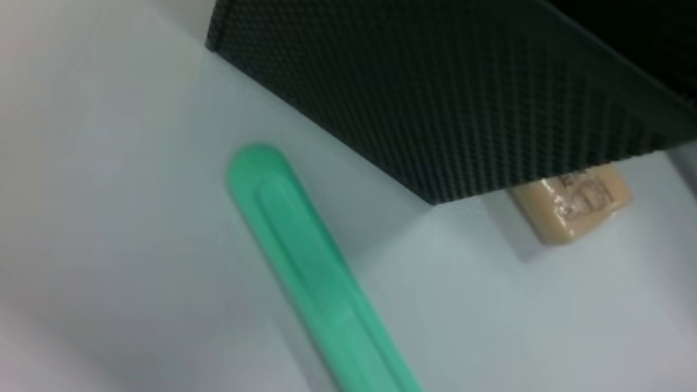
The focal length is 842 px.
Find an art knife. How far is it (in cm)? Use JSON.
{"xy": [327, 299], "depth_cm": 20.1}
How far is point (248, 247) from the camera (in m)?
0.206
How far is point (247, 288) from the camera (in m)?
0.204
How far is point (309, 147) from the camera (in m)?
0.214
